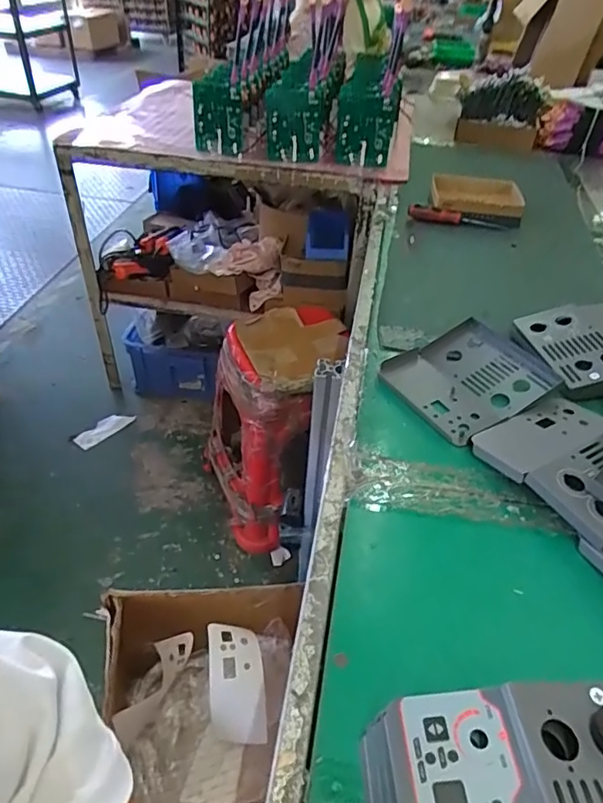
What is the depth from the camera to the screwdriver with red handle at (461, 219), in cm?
106.2
